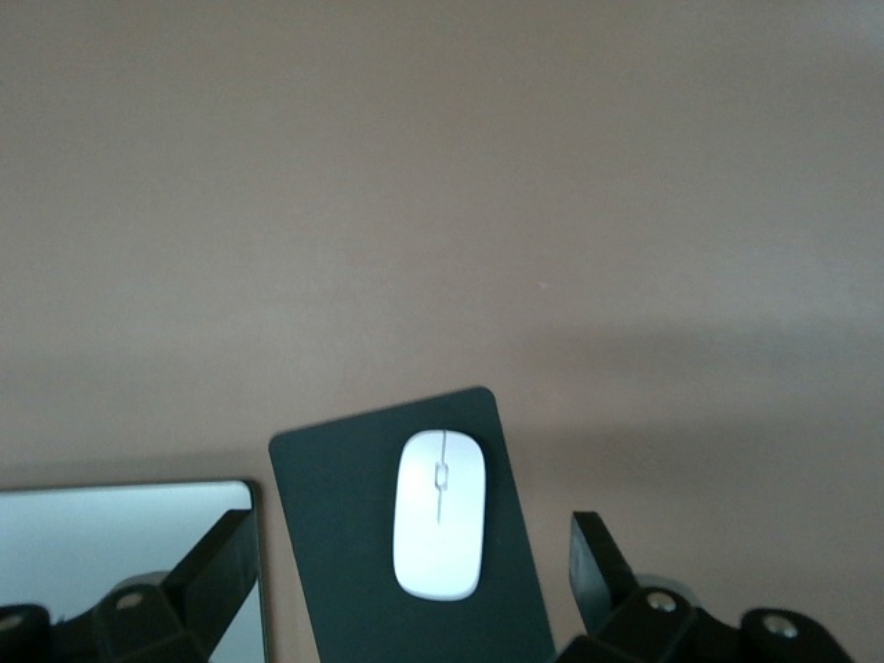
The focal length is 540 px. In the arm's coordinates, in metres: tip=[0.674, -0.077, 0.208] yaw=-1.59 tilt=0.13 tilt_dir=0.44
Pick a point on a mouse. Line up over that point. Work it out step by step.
Mouse: pixel (439, 482)
Spot straight below the gripper: (449, 439)
Error right in the picture ≈ -0.006 m
Error up in the picture ≈ -0.028 m
Picture right, in the arm's axes = (cos(yaw), sin(yaw)) = (cos(-1.59), sin(-1.59)) = (-0.019, -1.000)
Picture up, in the arm's axes = (-sin(yaw), cos(yaw)) = (1.000, -0.019)
Move = error right × picture right + error up × picture up = -0.006 × (-0.019, -1.000) + (-0.028) × (1.000, -0.019) = (-0.028, 0.007) m
New position = tip + move = (0.674, -0.077) + (-0.028, 0.007) = (0.646, -0.070) m
Distance to move = √((-0.028)² + 0.007²) = 0.029 m
Lined up before moving (within 0.02 m)? 0.029 ≥ 0.02, so no
